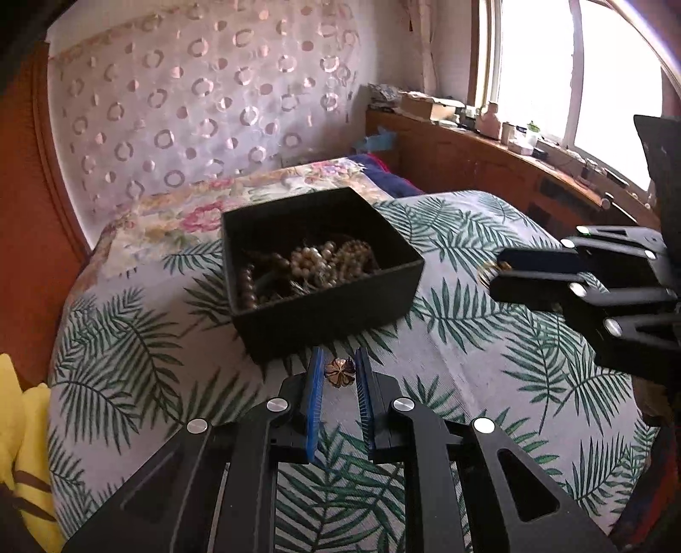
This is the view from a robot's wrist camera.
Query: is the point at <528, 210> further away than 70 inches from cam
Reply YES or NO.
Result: NO
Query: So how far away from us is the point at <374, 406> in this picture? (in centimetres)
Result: 7.9 centimetres
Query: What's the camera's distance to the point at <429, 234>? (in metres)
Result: 0.293 metres
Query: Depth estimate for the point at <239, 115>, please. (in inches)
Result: 57.5 inches
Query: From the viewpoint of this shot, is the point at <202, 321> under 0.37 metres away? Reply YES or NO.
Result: YES
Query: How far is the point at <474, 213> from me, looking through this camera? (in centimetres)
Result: 33.9 centimetres
